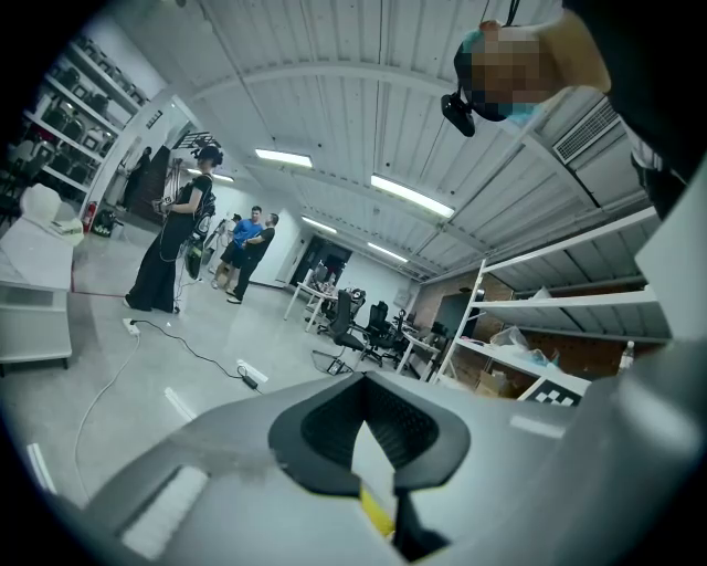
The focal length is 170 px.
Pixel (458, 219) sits 234.7 cm from the camera.
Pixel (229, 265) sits 247.6 cm from the camera.
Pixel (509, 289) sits 174.0 cm from the camera.
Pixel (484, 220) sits 204.8 cm from the camera.
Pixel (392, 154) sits 179.0 cm from the camera.
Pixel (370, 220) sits 378.7 cm from the camera.
